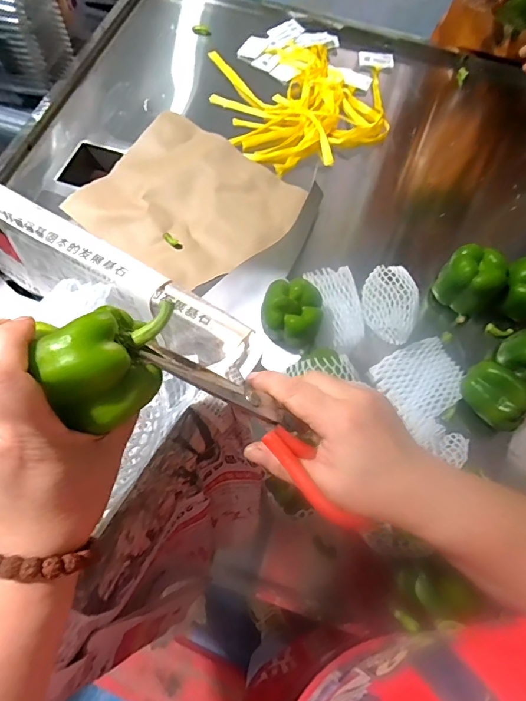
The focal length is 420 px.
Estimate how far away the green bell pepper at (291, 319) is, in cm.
60.3
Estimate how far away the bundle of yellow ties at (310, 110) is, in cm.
84.1
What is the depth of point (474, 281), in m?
0.601
